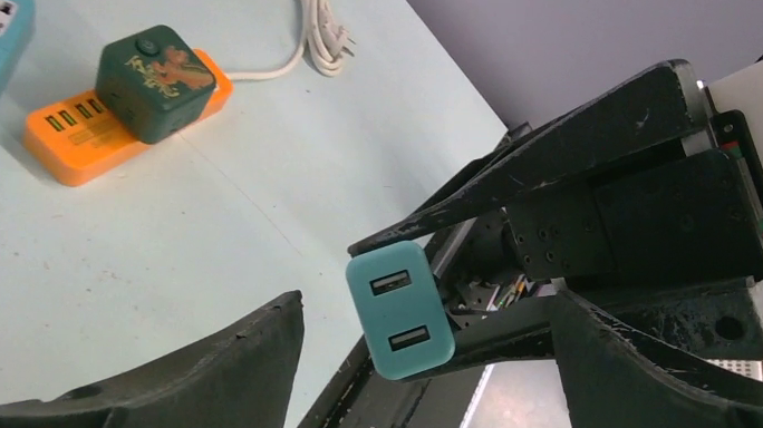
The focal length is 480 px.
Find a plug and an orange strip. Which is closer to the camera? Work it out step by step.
Plug: pixel (398, 312), depth ≈ 14.9 cm
Orange strip: pixel (76, 139), depth ≈ 34.0 cm
Comparison: 14.9 < 34.0
Closer to the camera: plug
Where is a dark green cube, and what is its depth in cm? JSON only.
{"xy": [155, 70], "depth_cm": 33.1}
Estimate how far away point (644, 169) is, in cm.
15.8
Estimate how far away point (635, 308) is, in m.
0.154
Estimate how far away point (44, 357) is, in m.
0.313
